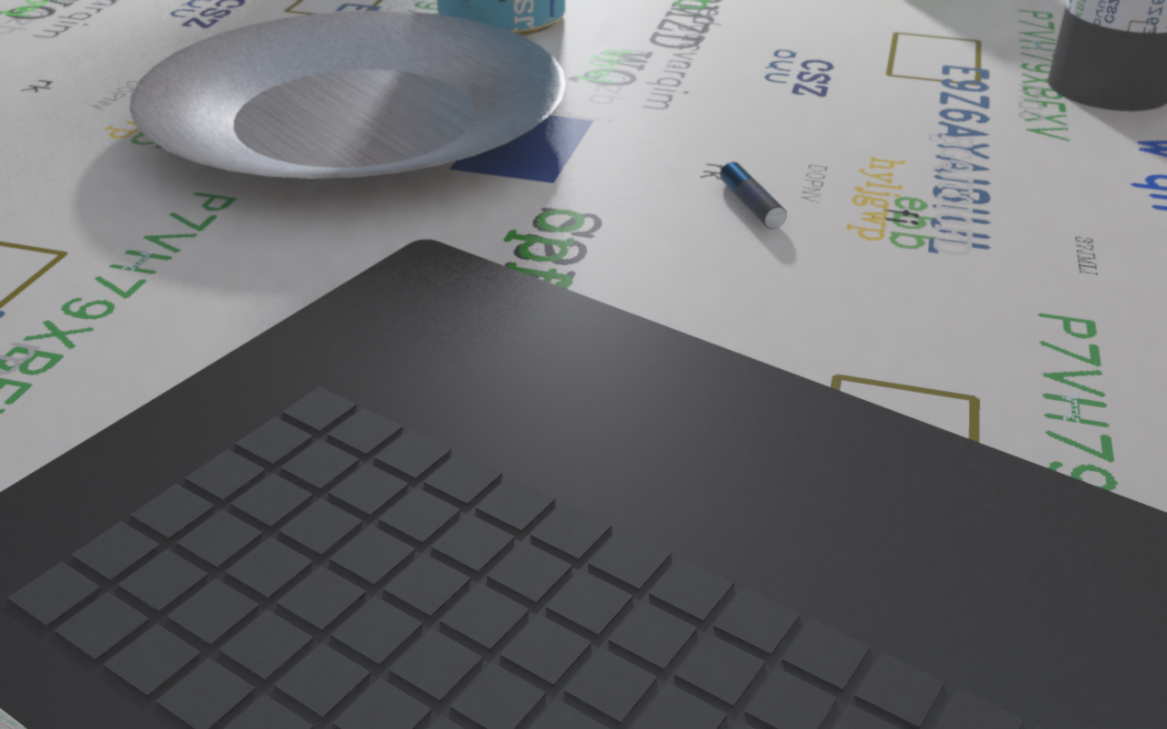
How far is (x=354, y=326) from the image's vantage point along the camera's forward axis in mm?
412

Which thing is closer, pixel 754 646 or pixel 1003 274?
pixel 754 646

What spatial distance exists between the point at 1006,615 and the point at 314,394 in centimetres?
21.2

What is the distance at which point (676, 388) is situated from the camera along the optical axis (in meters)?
0.38

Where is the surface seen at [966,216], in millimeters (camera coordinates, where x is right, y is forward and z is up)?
(161, 505, 62)

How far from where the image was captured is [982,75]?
0.63m

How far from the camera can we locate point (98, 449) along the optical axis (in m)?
0.36

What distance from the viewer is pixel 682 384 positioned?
38.6 cm

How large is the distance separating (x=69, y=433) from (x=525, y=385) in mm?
145

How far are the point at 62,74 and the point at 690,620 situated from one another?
0.49 m

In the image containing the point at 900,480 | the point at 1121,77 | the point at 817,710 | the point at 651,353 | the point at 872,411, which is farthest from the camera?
the point at 1121,77

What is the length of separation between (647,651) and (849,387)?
148mm

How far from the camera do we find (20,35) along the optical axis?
26.34 inches

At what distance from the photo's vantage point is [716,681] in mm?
287

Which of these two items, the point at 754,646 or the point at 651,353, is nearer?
the point at 754,646

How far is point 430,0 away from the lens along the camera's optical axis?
0.72 m

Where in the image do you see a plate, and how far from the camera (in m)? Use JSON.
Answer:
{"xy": [346, 94], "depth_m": 0.595}

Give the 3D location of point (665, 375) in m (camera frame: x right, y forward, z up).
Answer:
(0.026, 0.390, -0.004)
